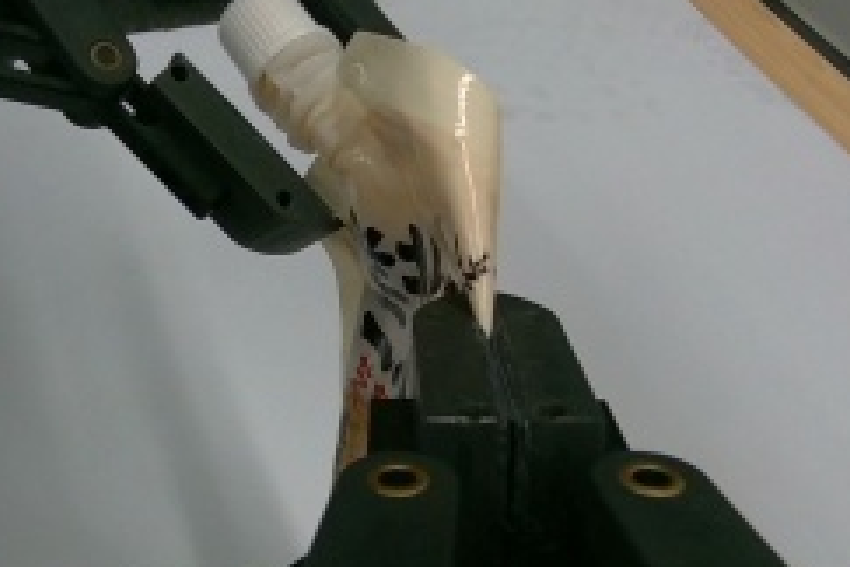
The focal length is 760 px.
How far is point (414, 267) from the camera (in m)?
0.122
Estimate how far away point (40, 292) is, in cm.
32.3
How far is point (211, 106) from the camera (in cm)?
13.4
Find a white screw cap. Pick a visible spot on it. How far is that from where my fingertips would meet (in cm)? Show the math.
Where the fingertips would meet: pixel (471, 351), depth: about 11.2 cm
White screw cap: pixel (267, 19), depth: about 13.4 cm
Forward = object depth - fingertip depth = 13.4 - 11.2 = 2.2 cm
Right of the fingertips: about -3.4 cm
Down from the fingertips: about -5.7 cm
Total distance = sqrt(forward^2 + right^2 + down^2) = sqrt(2.2^2 + (-3.4)^2 + (-5.7)^2) = 7.0 cm
